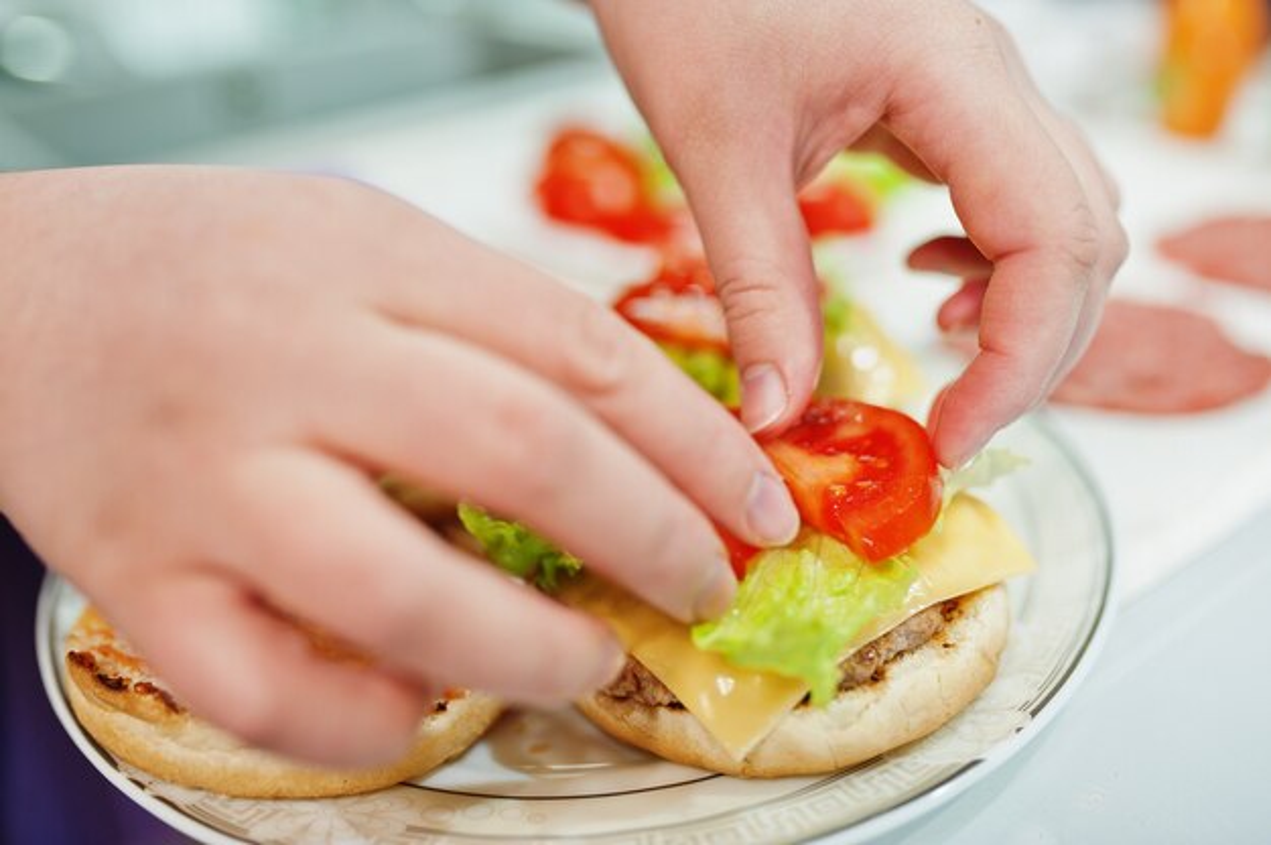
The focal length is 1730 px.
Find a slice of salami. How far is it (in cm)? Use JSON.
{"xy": [1162, 364], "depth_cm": 57.9}
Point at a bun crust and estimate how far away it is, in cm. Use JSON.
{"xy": [218, 752], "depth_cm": 39.5}
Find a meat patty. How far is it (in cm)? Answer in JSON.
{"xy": [853, 667], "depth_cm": 40.4}
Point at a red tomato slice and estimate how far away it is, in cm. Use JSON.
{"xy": [861, 476], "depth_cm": 41.1}
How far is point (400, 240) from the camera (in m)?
0.321
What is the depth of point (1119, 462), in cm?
53.3
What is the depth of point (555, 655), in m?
0.323
